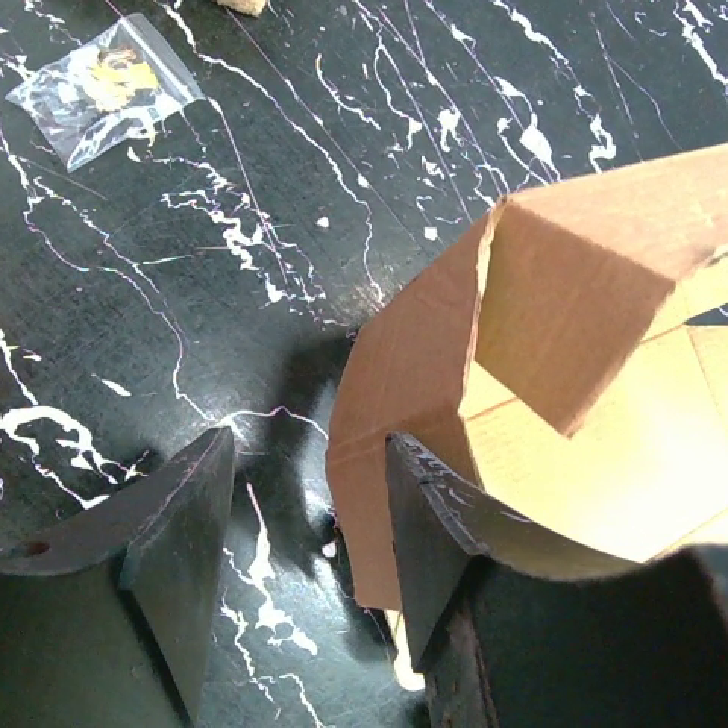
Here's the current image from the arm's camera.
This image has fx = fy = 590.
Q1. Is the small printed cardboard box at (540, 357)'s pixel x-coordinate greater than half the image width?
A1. Yes

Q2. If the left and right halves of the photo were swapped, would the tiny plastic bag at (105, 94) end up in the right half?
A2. Yes

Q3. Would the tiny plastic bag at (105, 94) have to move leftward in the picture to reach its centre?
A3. No

